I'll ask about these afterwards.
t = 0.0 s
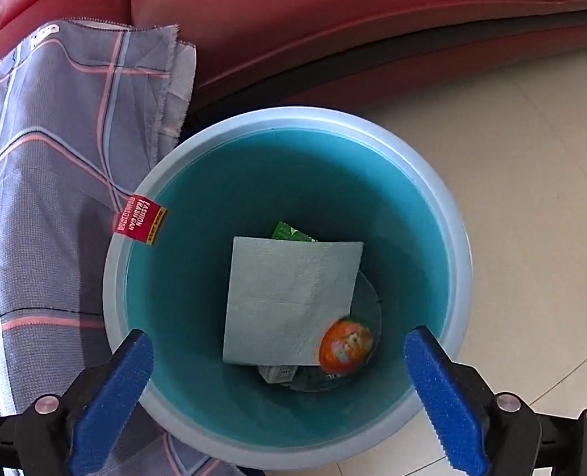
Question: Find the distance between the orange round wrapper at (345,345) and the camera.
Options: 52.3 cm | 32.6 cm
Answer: 32.6 cm

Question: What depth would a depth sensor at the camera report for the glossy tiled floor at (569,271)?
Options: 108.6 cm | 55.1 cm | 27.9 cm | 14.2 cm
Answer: 55.1 cm

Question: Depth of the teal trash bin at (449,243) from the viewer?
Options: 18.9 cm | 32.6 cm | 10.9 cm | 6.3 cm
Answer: 18.9 cm

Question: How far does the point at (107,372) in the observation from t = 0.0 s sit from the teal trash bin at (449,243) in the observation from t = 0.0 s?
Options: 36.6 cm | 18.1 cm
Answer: 18.1 cm

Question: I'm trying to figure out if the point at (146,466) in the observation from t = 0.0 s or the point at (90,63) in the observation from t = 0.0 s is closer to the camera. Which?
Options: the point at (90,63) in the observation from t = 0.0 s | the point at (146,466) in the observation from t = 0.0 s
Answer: the point at (146,466) in the observation from t = 0.0 s

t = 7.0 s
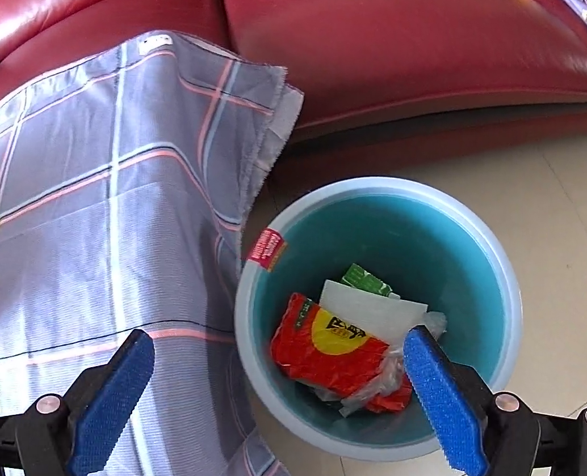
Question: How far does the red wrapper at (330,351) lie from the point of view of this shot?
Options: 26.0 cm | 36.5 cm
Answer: 36.5 cm

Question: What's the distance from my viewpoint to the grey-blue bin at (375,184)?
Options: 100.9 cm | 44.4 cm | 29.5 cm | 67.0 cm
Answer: 29.5 cm

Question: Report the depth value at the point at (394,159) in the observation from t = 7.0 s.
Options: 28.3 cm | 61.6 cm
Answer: 61.6 cm

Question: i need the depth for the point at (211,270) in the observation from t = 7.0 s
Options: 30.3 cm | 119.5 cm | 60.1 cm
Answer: 30.3 cm

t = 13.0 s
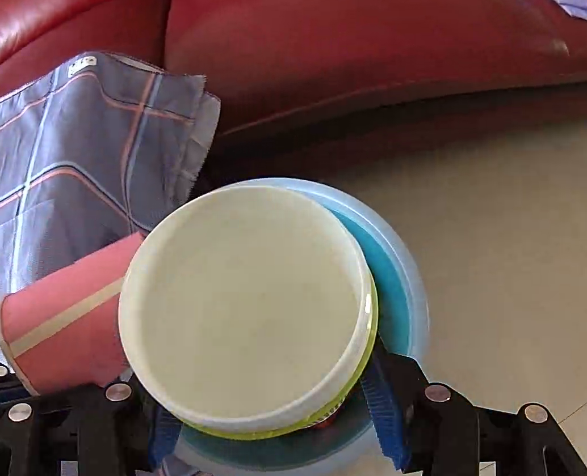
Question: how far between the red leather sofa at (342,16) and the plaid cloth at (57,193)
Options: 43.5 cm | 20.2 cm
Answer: 43.5 cm

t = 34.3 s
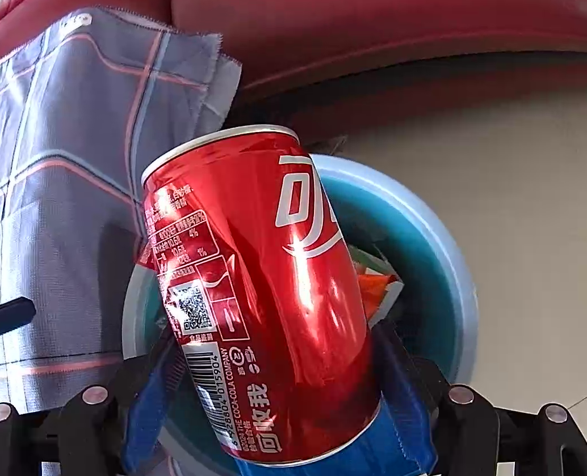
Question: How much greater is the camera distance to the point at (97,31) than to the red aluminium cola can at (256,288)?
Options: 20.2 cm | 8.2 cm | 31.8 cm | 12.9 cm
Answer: 20.2 cm

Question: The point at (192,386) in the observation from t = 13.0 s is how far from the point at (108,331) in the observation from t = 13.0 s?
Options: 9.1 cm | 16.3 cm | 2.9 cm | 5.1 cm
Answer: 9.1 cm

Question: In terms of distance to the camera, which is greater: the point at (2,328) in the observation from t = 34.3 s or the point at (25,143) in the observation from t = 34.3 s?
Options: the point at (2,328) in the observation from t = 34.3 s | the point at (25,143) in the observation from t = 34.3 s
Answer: the point at (25,143) in the observation from t = 34.3 s

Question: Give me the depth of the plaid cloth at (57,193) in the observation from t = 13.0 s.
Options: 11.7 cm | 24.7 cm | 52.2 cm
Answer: 24.7 cm

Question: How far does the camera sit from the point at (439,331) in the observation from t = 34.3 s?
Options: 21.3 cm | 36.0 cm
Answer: 21.3 cm

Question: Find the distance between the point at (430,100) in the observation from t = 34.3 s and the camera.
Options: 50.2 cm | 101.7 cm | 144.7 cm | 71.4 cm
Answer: 50.2 cm

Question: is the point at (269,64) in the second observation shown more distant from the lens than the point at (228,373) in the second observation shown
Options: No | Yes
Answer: Yes

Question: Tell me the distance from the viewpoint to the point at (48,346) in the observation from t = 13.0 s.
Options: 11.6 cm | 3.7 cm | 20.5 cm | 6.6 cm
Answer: 11.6 cm

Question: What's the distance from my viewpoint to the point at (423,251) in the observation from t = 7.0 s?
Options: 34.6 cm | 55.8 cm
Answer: 34.6 cm

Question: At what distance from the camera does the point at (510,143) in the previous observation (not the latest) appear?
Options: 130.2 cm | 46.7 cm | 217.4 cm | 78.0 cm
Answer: 78.0 cm

